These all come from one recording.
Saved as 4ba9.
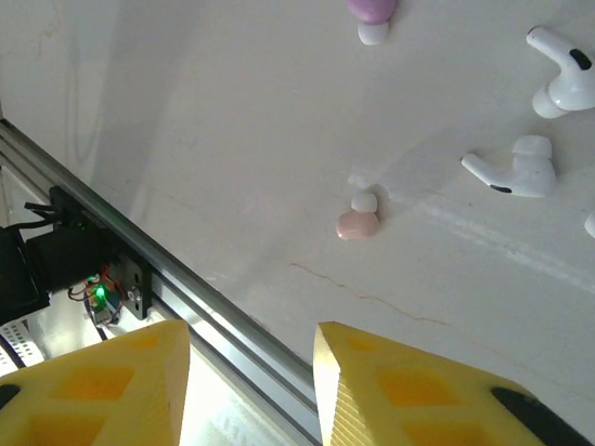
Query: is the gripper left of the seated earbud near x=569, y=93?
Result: Yes
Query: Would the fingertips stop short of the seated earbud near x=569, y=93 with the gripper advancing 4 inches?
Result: No
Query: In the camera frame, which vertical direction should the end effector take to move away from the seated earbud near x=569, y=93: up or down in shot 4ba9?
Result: Down
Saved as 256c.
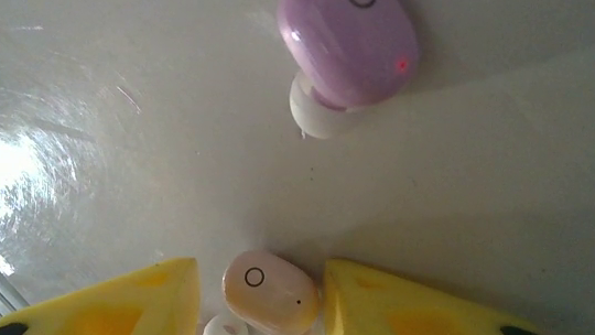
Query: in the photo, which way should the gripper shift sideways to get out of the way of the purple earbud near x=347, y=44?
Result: Left
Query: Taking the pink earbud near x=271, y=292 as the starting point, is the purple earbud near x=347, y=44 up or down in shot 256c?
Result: Up
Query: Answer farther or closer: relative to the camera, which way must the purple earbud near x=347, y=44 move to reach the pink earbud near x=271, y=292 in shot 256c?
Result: Farther
